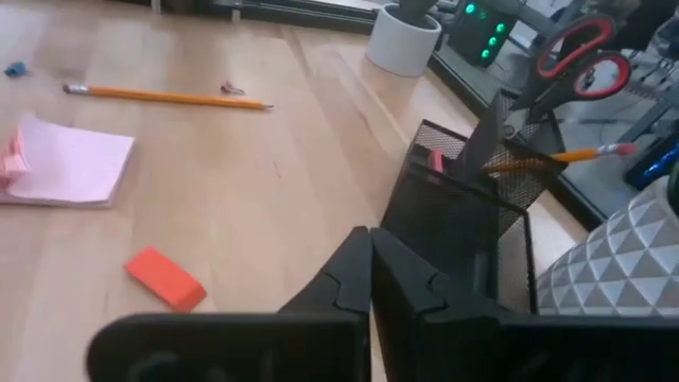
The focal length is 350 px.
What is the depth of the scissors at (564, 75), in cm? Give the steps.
Actual span ≈ 6.0 cm
Edges: (551, 37), (574, 100)
Span in pixels = √((574 − 551)² + (100 − 37)²) = 67 px
Depth = focal length × actual span ÷ span in pixels = 350 × 6.0 ÷ 67 = 31.3 cm
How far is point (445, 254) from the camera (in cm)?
28.9
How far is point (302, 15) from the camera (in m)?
0.563
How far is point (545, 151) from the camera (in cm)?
29.0
